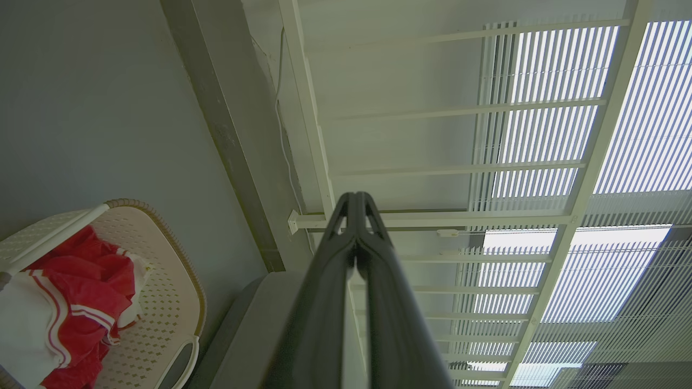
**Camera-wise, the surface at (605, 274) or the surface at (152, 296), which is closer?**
surface at (152, 296)

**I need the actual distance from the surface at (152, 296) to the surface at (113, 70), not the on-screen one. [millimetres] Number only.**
416

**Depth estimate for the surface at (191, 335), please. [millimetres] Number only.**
436

